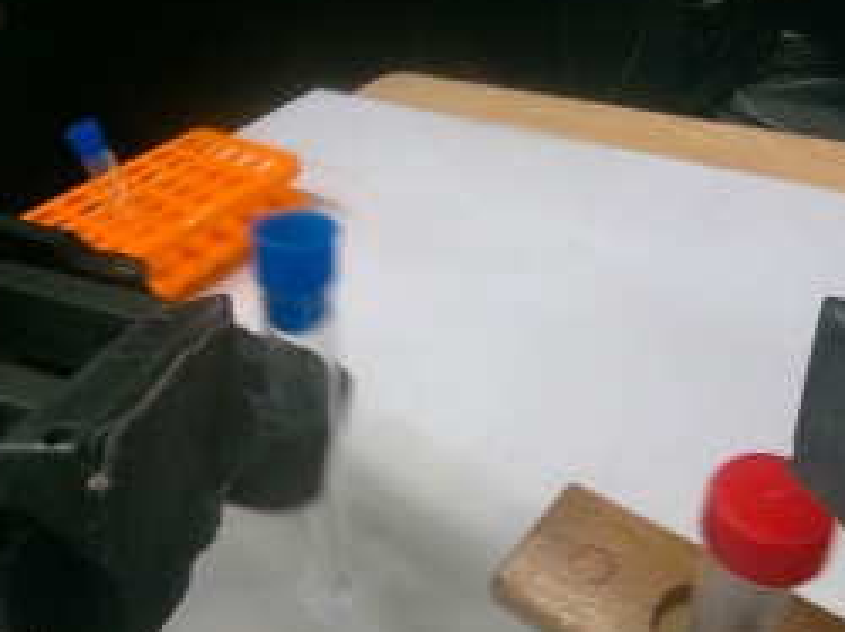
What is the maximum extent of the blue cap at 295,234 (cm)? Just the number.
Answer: 2.2
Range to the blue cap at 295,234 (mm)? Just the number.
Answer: 134
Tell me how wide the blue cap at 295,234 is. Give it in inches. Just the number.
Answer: 0.5
